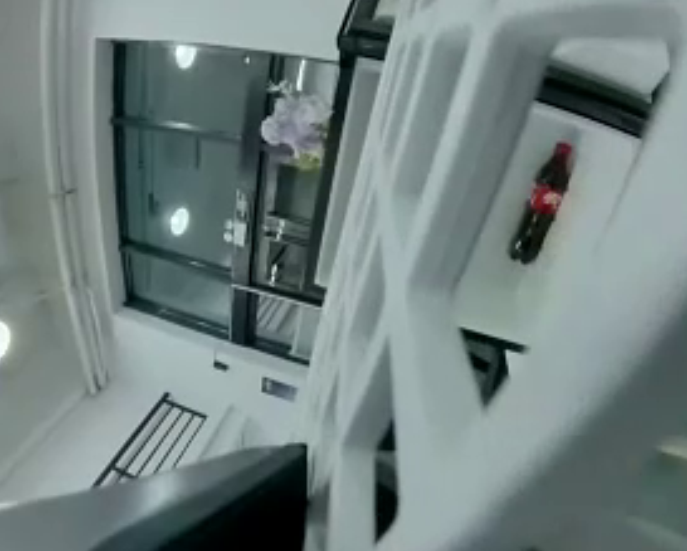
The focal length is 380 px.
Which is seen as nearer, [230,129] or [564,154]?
[564,154]

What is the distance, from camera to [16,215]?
3472mm

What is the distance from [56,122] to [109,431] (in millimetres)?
3933

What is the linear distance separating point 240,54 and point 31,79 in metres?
2.413

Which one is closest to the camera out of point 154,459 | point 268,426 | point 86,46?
point 86,46

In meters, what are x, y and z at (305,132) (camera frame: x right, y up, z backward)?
(-0.058, 0.225, -0.566)

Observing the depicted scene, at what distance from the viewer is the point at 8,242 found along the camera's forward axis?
3.443 metres

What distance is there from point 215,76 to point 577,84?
3.820m

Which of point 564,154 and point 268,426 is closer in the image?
point 564,154

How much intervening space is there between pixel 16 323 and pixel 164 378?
6.900 feet

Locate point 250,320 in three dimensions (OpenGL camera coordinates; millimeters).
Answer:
(-1147, -564, -4565)

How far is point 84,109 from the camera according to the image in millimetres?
3440

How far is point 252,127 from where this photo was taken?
3.544 m

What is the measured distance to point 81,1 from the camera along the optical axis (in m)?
2.939

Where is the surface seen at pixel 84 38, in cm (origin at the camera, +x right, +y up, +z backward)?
(-277.8, 254.5, -313.2)

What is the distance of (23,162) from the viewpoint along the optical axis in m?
3.412

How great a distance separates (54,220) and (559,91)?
15.964 ft

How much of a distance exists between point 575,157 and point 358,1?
1.548 ft

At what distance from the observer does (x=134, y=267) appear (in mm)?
4656

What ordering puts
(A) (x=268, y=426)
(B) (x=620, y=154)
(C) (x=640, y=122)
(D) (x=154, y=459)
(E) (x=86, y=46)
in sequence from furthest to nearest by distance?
(A) (x=268, y=426), (D) (x=154, y=459), (E) (x=86, y=46), (B) (x=620, y=154), (C) (x=640, y=122)

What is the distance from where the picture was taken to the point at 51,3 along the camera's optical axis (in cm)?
268.1

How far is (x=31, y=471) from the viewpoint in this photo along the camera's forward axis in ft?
11.869

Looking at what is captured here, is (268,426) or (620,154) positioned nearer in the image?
(620,154)
